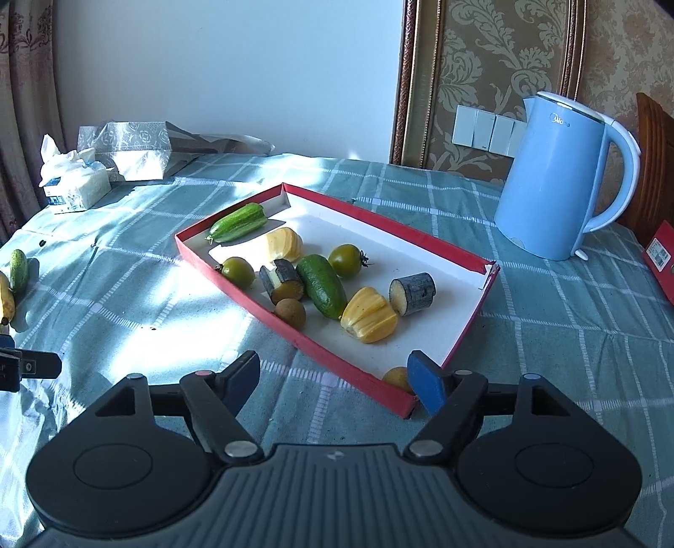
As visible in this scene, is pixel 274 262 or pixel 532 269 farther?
pixel 532 269

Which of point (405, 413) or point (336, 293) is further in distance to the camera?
point (336, 293)

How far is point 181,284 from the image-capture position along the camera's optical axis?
1.057 ft

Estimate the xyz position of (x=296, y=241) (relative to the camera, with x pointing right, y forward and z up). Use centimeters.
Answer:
(-4.0, 34.2, 4.2)

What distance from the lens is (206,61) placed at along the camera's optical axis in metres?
0.62

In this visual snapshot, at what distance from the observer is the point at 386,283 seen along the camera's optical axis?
0.33m

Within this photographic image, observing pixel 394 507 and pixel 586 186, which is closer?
pixel 394 507

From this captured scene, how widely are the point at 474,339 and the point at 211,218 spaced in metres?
0.33

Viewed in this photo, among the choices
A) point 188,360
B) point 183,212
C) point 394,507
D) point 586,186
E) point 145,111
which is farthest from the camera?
point 145,111

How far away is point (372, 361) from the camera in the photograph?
0.26 meters

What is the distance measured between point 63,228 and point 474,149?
0.85 meters

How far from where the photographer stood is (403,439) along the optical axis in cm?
20.7

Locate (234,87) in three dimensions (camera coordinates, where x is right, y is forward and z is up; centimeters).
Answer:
(-24.7, 65.8, 48.2)

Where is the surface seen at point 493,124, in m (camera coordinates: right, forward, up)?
(0.343, 0.555, 0.332)

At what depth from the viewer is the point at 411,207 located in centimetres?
46.8

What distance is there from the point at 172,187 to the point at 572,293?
0.67 meters

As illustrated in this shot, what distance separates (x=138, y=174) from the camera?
0.52 metres

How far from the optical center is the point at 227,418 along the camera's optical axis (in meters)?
0.07

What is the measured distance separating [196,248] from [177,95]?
2.084ft

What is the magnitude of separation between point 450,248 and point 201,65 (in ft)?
2.51

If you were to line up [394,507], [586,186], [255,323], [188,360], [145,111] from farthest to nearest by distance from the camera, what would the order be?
[145,111]
[586,186]
[255,323]
[188,360]
[394,507]

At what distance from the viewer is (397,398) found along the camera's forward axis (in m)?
0.21

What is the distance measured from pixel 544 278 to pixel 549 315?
74 mm
